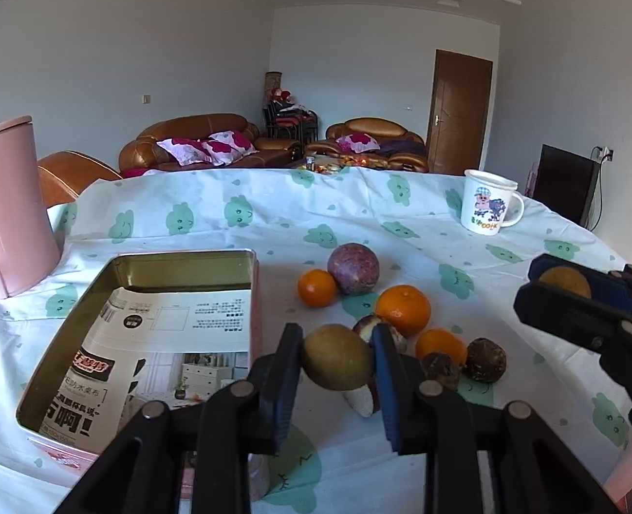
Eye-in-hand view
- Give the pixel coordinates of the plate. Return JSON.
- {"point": null}
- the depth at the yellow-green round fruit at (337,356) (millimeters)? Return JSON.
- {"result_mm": 100}
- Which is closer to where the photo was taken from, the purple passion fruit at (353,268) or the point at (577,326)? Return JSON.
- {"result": "point at (577,326)"}
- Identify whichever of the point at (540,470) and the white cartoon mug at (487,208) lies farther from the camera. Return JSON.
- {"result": "white cartoon mug at (487,208)"}
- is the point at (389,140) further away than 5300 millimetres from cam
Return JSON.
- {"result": false}
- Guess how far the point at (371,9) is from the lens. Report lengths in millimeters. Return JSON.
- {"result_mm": 3305}
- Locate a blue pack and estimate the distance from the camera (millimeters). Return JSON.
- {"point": null, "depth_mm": null}
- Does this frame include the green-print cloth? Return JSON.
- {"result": true}
